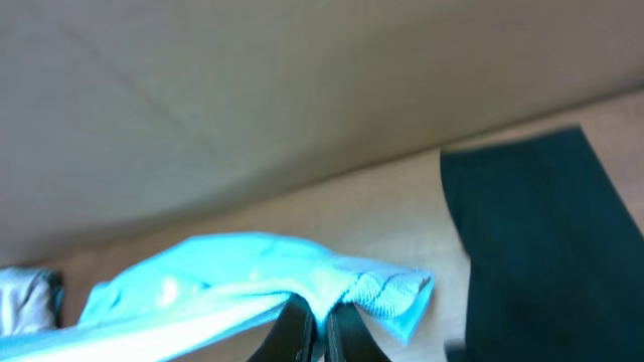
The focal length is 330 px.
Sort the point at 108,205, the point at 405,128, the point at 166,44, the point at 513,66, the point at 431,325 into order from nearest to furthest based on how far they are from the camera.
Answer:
the point at 166,44
the point at 513,66
the point at 431,325
the point at 405,128
the point at 108,205

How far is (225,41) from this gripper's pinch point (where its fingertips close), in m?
0.265

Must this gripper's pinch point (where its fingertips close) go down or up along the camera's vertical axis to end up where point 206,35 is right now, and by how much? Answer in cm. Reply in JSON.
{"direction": "up", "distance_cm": 15.9}

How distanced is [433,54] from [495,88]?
0.136m

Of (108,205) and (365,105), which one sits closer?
(365,105)

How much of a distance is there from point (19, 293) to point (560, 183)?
92.3 cm

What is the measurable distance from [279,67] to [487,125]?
1.182 ft

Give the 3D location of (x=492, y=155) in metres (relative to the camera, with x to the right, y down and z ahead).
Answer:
(0.267, -0.037, 0.501)

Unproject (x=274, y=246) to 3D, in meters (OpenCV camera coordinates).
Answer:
(-0.074, 0.111, 0.538)

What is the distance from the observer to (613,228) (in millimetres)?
408

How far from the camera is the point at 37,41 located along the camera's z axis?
0.256 m

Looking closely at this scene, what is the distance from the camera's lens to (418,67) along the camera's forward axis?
0.368m

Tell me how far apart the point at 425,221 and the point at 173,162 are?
0.374 m

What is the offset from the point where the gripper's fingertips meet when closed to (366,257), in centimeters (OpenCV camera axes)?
(7.3, 8.5, 40.5)

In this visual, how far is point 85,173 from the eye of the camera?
0.426 metres

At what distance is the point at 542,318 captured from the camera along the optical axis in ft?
1.277

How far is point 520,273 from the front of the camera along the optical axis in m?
0.415

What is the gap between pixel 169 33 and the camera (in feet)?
0.893

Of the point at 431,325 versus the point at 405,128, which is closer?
the point at 431,325

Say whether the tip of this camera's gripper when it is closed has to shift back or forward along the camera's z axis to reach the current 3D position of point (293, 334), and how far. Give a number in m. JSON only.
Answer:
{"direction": "back", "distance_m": 0.033}

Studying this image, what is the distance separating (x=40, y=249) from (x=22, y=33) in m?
0.553

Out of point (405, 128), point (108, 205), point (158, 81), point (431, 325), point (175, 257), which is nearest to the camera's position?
point (158, 81)

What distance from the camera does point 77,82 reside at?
0.298 meters

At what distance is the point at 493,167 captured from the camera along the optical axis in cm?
49.1

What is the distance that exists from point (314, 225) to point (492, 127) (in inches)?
13.04

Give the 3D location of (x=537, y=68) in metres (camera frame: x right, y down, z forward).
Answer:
(0.279, -0.141, 0.413)

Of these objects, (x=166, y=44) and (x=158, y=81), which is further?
(x=158, y=81)
